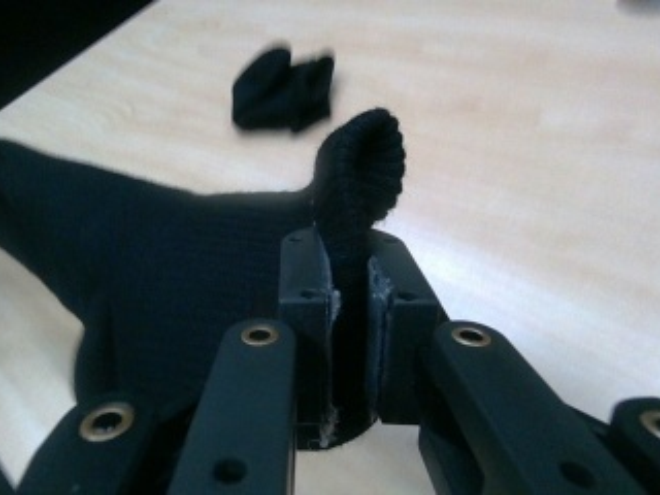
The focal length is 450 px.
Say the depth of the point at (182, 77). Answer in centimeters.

I'd estimate 43.3 centimeters.

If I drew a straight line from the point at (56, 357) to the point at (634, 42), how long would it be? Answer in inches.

17.0 inches

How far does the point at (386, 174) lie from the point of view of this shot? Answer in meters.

The depth is 0.130 meters.

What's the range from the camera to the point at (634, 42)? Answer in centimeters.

The camera is 32.8 centimeters from the point at (634, 42).

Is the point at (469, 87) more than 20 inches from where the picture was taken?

no

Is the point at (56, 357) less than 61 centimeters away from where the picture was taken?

yes

